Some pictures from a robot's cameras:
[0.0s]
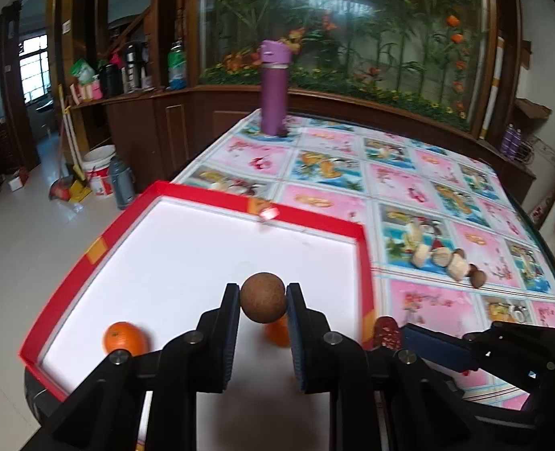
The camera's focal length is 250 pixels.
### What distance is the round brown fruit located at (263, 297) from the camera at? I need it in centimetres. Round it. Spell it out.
Eleven centimetres.

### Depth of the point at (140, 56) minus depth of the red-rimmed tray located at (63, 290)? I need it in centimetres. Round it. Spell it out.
One hundred seven centimetres.

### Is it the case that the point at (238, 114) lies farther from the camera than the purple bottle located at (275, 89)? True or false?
True.

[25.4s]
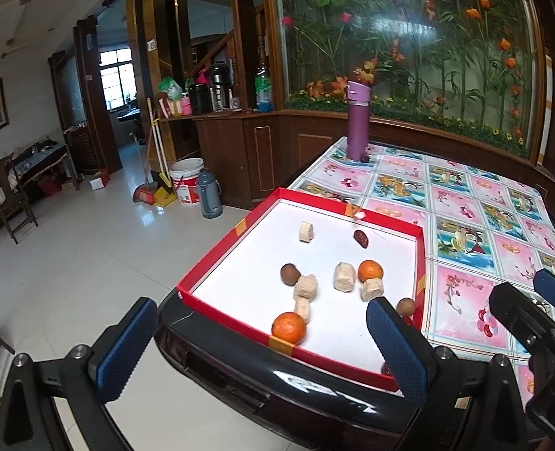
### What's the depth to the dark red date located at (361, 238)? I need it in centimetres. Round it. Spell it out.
Thirty-five centimetres.

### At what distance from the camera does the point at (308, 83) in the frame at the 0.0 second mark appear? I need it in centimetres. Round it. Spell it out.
One hundred twenty-one centimetres.

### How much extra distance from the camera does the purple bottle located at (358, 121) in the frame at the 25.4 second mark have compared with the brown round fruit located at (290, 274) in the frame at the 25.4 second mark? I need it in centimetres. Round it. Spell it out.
Thirty-two centimetres.

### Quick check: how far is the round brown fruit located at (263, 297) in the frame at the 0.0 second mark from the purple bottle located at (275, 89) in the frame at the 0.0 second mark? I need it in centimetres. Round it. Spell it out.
Fifty centimetres.

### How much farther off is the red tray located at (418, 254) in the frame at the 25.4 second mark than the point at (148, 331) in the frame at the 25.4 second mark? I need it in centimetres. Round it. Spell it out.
Twenty-three centimetres.

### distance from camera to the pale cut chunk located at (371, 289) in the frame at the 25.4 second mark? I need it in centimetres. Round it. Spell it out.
Twenty-six centimetres.

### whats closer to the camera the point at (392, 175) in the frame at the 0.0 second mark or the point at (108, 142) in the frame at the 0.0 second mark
The point at (392, 175) in the frame at the 0.0 second mark.

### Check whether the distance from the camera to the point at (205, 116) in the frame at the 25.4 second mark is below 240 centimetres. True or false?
True.

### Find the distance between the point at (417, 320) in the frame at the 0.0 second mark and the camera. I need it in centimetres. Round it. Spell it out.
Twenty-one centimetres.

